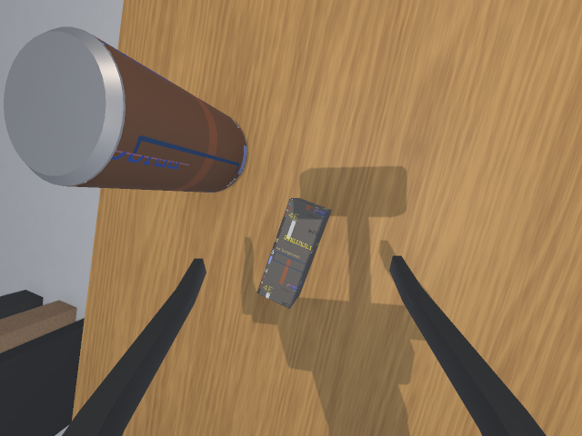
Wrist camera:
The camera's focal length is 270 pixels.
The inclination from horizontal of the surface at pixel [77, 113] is 0 deg.
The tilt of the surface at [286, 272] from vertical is 90 deg.
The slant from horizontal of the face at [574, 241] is 0 deg.
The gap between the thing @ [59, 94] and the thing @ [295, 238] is 5.2 cm.
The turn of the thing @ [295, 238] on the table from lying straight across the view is 70 deg.
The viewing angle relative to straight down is 16 deg.
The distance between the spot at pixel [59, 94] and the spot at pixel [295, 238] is 13.7 cm.
